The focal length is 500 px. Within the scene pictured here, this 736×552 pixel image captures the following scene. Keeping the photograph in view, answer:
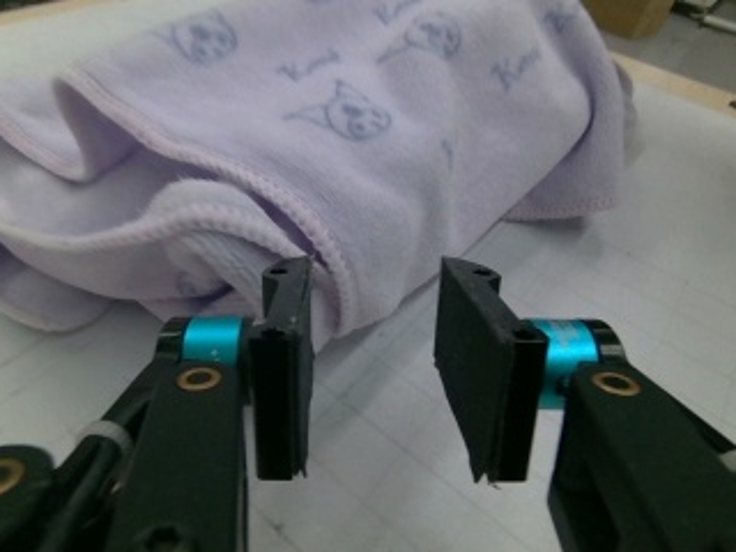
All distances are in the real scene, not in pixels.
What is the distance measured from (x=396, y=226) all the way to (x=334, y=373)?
0.05 metres

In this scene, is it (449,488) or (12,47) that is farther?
(12,47)

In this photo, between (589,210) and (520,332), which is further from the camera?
(589,210)

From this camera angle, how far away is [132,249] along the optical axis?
11.6cm

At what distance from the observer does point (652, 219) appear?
245mm

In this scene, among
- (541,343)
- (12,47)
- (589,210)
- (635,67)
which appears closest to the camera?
(541,343)

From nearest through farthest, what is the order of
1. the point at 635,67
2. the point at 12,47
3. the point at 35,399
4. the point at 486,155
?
the point at 35,399 → the point at 486,155 → the point at 12,47 → the point at 635,67

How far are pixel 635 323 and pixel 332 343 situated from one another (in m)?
0.12

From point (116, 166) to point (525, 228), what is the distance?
6.52 inches

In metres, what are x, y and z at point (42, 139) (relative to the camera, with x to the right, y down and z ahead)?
(-0.106, -0.045, 0.154)

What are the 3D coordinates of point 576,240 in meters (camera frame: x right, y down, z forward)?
(0.090, -0.015, 0.224)

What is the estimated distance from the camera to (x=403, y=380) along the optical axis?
160mm

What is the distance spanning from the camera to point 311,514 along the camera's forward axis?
12.7 cm

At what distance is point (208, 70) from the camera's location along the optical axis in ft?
0.52

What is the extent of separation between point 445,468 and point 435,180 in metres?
0.09

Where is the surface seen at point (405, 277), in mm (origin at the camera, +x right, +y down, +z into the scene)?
(12, 0, 162)

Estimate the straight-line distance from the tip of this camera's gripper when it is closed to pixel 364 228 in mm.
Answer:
33

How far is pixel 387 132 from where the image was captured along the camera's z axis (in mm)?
157

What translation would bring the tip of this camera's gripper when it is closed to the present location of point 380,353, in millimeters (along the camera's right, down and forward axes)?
(4, 18, 51)

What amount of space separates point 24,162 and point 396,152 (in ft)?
0.40

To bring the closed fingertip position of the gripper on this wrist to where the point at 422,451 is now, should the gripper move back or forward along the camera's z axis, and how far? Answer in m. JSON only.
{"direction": "forward", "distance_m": 0.030}

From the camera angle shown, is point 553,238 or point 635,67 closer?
point 553,238

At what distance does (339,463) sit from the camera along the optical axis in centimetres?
13.7

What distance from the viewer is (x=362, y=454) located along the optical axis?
0.460ft

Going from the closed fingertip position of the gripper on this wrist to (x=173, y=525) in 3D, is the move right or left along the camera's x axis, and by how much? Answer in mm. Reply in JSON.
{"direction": "left", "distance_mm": 18}

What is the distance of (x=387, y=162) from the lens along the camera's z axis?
152 millimetres
